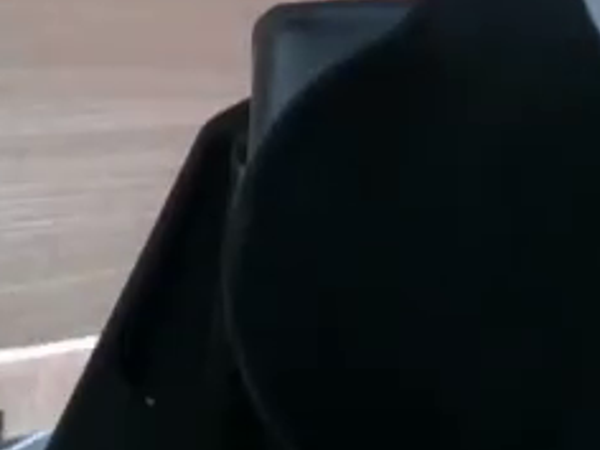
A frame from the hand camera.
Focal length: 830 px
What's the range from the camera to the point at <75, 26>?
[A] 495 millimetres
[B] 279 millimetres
A
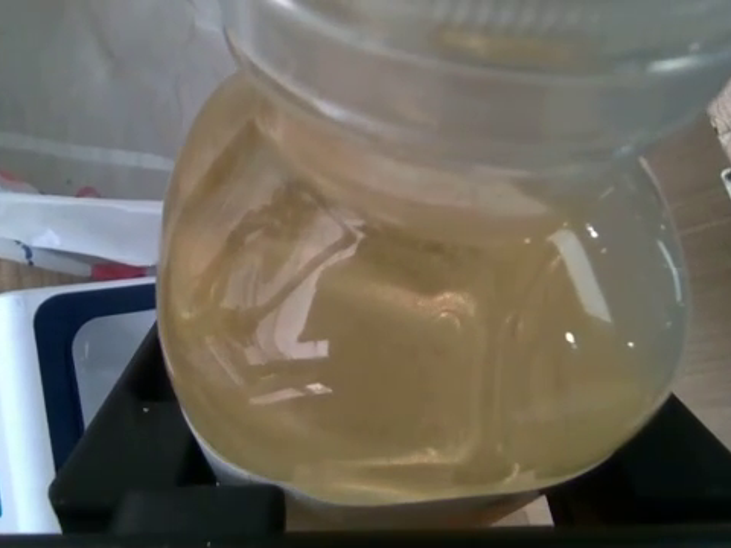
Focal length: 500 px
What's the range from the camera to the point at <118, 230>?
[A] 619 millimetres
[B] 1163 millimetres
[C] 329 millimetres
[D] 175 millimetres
D
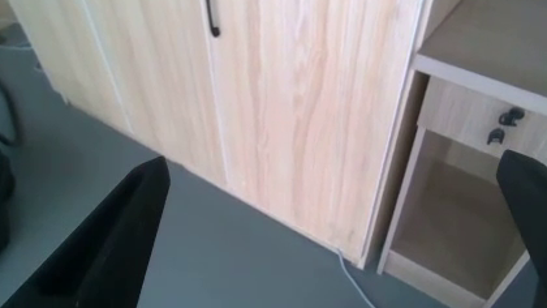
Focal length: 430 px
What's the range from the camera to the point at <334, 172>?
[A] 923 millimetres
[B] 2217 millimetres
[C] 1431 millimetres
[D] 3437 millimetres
A
